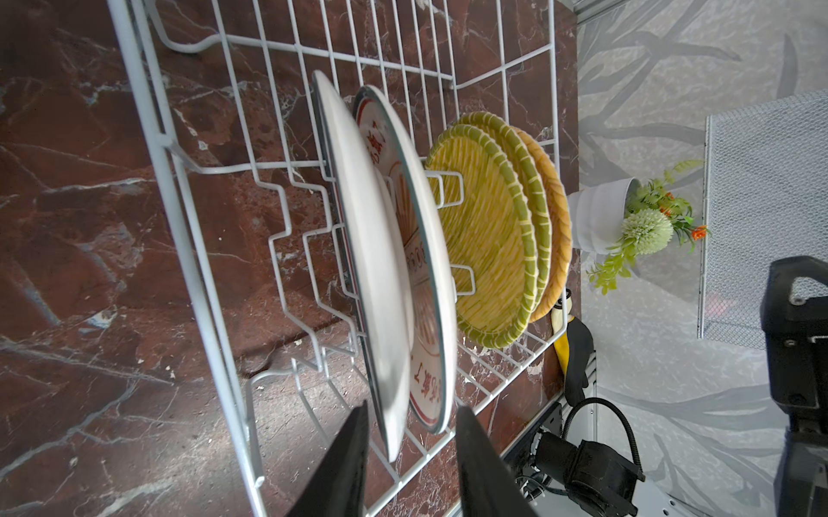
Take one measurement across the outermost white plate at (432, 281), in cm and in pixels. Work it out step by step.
Actual size ≈ 14.3 cm
Edge pixels: (384, 95), (448, 422)
Size in pixels = √((448 − 384)² + (422 − 95)²) = 333 px
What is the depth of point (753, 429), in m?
0.551
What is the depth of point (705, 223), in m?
0.467
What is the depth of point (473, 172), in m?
0.235
